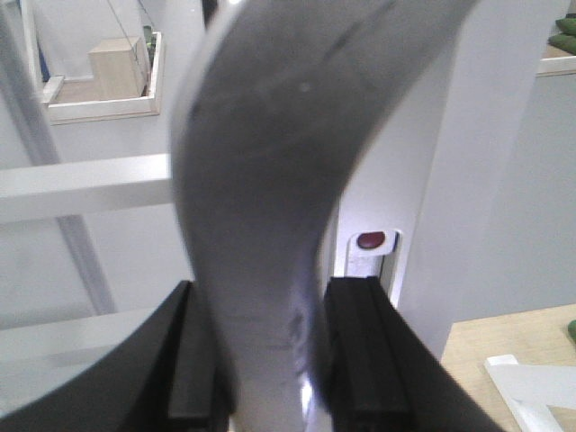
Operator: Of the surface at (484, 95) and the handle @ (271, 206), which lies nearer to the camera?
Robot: The handle @ (271, 206).
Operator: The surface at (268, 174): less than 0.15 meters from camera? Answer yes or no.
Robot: Yes.
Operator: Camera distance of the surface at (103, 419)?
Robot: 6.3 centimeters.
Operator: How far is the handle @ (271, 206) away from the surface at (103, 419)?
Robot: 3.8 centimeters.
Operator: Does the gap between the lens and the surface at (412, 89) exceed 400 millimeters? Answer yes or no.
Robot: No.
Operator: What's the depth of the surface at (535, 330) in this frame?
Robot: 123.6 centimeters.
